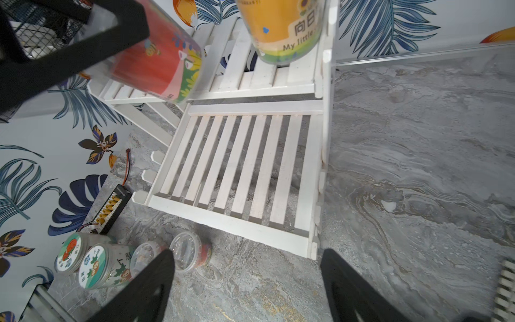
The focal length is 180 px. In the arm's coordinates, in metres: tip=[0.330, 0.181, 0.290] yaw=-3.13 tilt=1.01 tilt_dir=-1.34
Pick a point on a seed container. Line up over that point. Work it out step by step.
Seed container: pixel (155, 64)
Where the gripper would land: (302, 264)
Error right in the picture ~ -0.052 m
Error up in the picture ~ 0.110 m
Picture right, in the arm's axes = (cos(yaw), sin(yaw)) = (cos(-3.13), sin(-3.13)) = (-1.000, -0.012)
Picture up, in the arm's axes = (-sin(yaw), cos(yaw)) = (0.012, -1.000)
Move = error right * picture right + error up * picture up = -0.052 * (-1.000, -0.012) + 0.110 * (0.012, -1.000) = (0.053, -0.109) m
Goal = tip + move = (0.330, 0.181) + (0.053, -0.109) = (0.383, 0.072) m
Distance to move = sqrt(0.053**2 + (-0.109)**2) = 0.121 m
Lined up before moving (within 0.02 m)? 0.121 >= 0.02, so no
